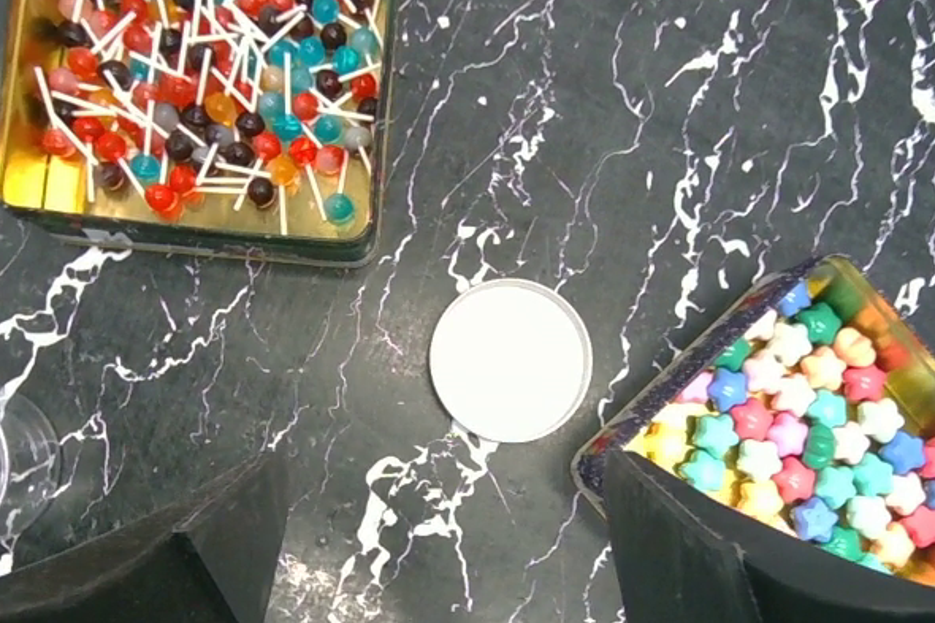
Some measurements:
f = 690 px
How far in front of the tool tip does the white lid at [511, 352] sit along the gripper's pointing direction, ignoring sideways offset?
16.5 centimetres
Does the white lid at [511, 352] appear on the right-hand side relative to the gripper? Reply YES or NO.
YES
